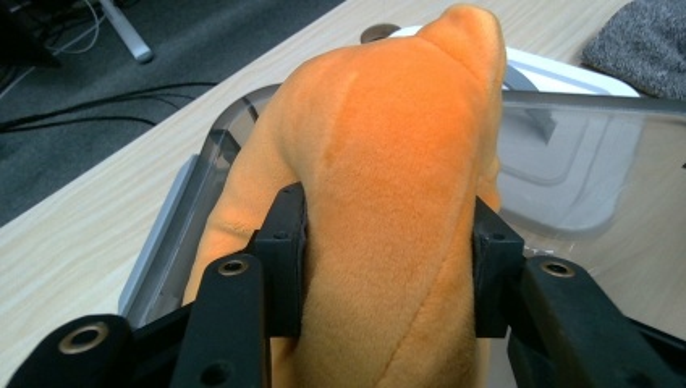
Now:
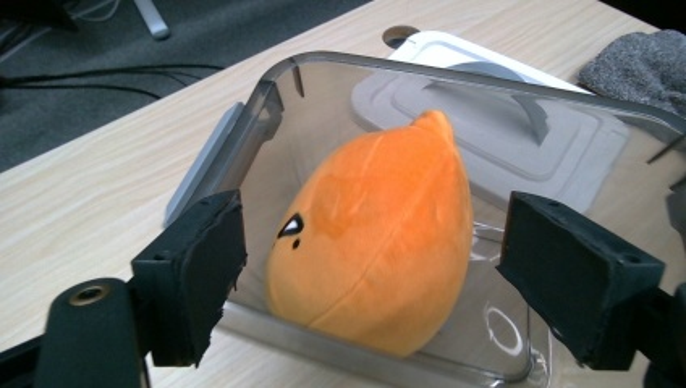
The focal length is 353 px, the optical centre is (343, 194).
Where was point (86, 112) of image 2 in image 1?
[80, 147]
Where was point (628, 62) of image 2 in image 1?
[637, 33]
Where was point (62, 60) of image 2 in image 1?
[51, 97]
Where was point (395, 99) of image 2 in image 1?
hidden
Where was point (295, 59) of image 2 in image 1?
[248, 98]
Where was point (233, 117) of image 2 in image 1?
[187, 173]
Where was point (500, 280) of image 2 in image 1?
hidden
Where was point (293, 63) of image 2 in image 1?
[247, 104]
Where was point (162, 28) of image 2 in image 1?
[145, 51]
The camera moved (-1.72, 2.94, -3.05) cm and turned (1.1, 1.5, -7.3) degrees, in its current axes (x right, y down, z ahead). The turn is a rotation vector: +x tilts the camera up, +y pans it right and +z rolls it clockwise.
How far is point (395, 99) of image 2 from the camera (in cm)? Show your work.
Same point in image 1: hidden, so can't triangulate
Depth by eye ~ 22.3 cm
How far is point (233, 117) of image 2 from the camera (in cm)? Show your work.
Same point in image 1: (187, 173)
Lens distortion: small
Without the rotation = (187, 173) rotated by (-1.1, -1.5, 7.3) degrees = (180, 159)
Parallax in x = 180 - 233 = -53 px
Pixels from centre = 180 - 343 = -163 px
Depth = (focal length * move right - pixels from centre * move ahead) / parallax = (353 * (-1.72) - (-163) * (-3.05)) / (-53) = (-607.16 - 497.15) / (-53) = -1104.31 / (-53) = 20.8 cm
